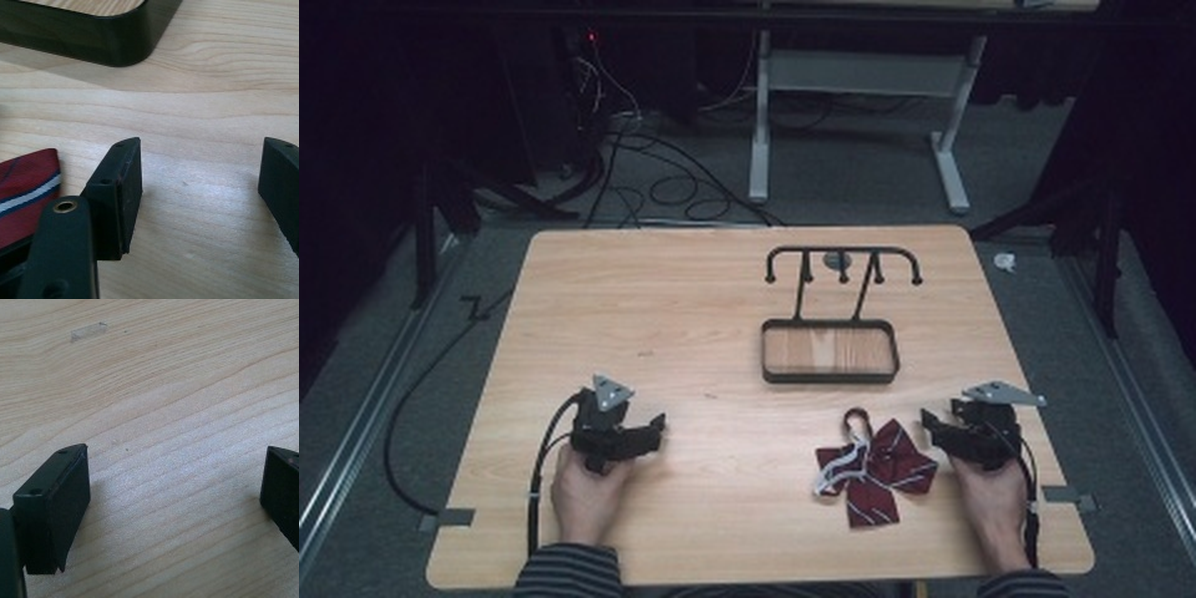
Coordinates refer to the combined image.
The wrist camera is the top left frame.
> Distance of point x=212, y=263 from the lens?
~9.6 centimeters
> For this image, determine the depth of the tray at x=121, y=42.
~13.6 centimeters
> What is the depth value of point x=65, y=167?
~12.4 centimeters
